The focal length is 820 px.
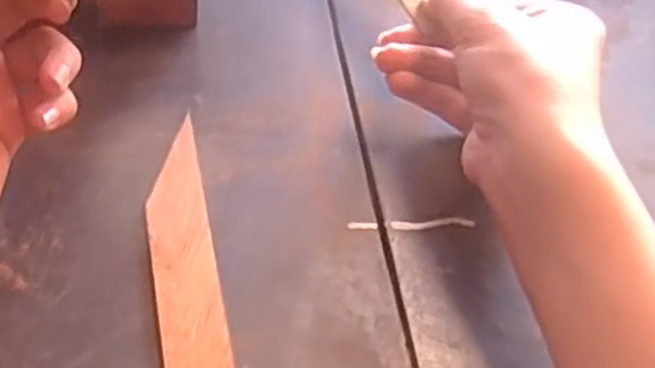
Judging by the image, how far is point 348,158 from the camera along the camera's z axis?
40.8cm

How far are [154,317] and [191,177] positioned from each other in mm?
73

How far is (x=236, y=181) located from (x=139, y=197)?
0.047 metres

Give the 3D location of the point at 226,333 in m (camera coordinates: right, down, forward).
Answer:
(-0.042, 0.062, 0.341)

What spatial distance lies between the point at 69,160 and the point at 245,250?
9.7cm

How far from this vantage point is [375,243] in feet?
1.248

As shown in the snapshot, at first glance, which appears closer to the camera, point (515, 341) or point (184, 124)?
point (515, 341)

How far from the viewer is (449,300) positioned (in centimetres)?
37.1

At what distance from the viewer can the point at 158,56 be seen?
0.427m

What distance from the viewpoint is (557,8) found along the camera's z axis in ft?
1.271

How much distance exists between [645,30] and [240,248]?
26.9 cm

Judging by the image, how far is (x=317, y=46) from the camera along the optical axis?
449 millimetres

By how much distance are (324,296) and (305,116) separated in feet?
0.336

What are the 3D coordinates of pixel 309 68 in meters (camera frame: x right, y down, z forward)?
(-0.010, -0.062, 0.439)

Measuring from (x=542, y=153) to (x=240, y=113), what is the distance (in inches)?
5.91

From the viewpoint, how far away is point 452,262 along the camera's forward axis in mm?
382

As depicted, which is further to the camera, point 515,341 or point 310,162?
point 310,162

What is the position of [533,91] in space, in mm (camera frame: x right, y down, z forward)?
(80, -37, 342)

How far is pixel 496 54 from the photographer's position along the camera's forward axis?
0.351 m

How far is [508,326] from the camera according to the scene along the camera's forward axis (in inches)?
14.53
